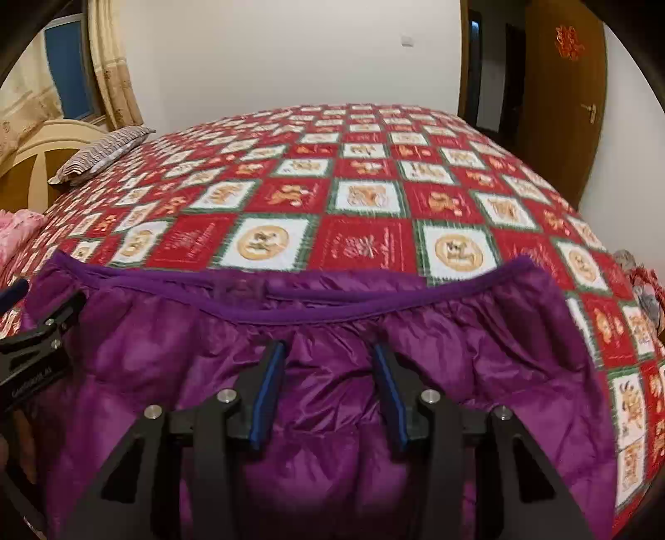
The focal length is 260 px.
From where this photo was taken, how far away is pixel x=394, y=354? A rough figure will do. Tell me briefly.
Answer: 95 millimetres, roughly.
How far off is pixel x=361, y=234 from pixel x=454, y=190? A rough figure will do. Answer in a sentence.
Answer: It comes to 175 millimetres.
By what amount is pixel x=282, y=219 deeper than pixel x=400, y=369? A rough figure will do. Tell me briefly.
Answer: Looks like 183 millimetres.
quick check: pixel x=361, y=234 or pixel x=335, y=303 closer to cam? Tell me briefly.
Answer: Pixel x=335, y=303, I think.
Estimate depth: pixel x=454, y=190. A rough figure will do. Tell me briefly.
Answer: Approximately 303 millimetres.
